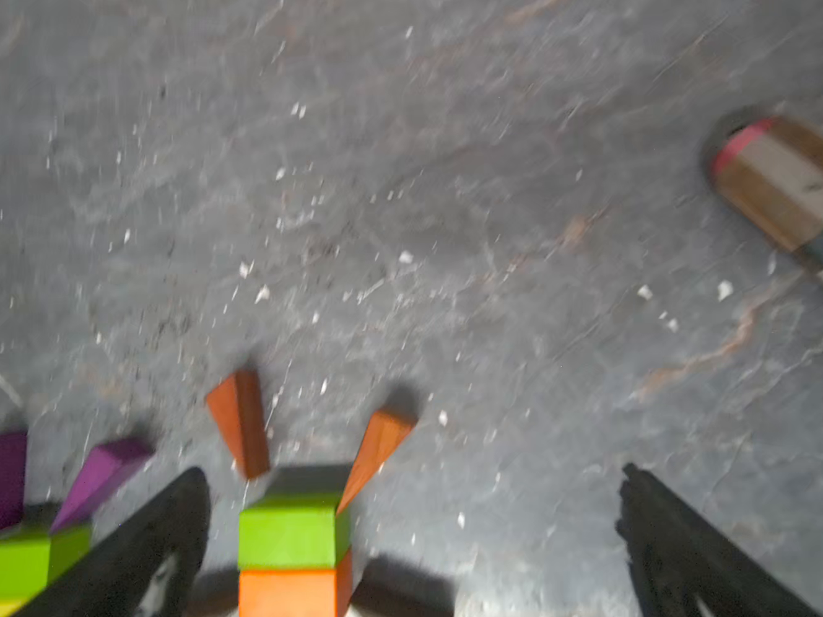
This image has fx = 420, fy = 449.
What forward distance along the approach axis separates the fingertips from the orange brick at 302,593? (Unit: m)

Looks like 0.066m.

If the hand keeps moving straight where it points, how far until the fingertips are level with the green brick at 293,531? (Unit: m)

That'd be 0.086m.

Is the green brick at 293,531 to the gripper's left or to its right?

For the green brick at 293,531, it's left.

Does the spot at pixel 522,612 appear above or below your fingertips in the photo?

In the photo, the spot at pixel 522,612 is below the fingertips.

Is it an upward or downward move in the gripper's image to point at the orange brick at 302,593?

Down, toward the orange brick at 302,593.

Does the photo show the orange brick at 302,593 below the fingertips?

Yes.

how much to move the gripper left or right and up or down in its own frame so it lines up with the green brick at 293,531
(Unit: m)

Shift 0.077m to the left and 0.158m down.

